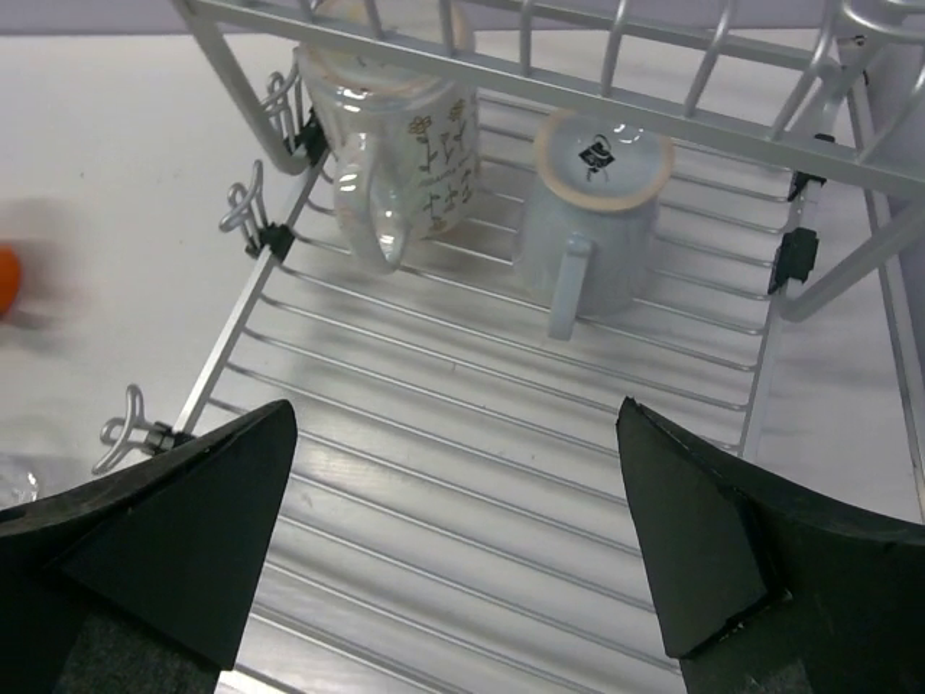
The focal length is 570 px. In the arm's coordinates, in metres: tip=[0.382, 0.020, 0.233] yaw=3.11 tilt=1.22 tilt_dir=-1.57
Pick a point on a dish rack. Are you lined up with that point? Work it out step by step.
Dish rack: at (477, 477)
Spot straight below the gripper: (497, 492)
Offset right in the picture ≈ -0.013 m
Offset up in the picture ≈ 0.010 m
Picture right, in the arm's axes = (cos(yaw), sin(yaw)) = (cos(3.11), sin(3.11)) = (-1.000, 0.032)
Picture up, in the arm's axes = (-sin(yaw), cos(yaw)) = (-0.032, -1.000)
Move = offset right × picture right + offset up × picture up = -0.013 × (-1.000, 0.032) + 0.010 × (-0.032, -1.000) = (0.013, -0.010) m
New position = tip + move = (0.382, 0.020) + (0.013, -0.010) = (0.395, 0.010) m
Length of the move = √(0.013² + (-0.010)²) = 0.016 m
Lined up (within 0.02 m)? 0.016 < 0.02, so yes
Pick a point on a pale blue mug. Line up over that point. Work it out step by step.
Pale blue mug: at (593, 217)
Spot straight below the gripper: (497, 492)
Offset right in the picture ≈ 0.052 m
Offset up in the picture ≈ 0.116 m
Picture right, in the arm's axes = (cos(yaw), sin(yaw)) = (cos(3.11), sin(3.11)) = (-1.000, 0.032)
Picture up, in the arm's axes = (-sin(yaw), cos(yaw)) = (-0.032, -1.000)
Move = offset right × picture right + offset up × picture up = 0.052 × (-1.000, 0.032) + 0.116 × (-0.032, -1.000) = (-0.056, -0.114) m
New position = tip + move = (0.382, 0.020) + (-0.056, -0.114) = (0.326, -0.094) m
Length of the move = √((-0.056)² + (-0.114)²) = 0.127 m
Already lined up (within 0.02 m)? 0.127 ≥ 0.02, so no
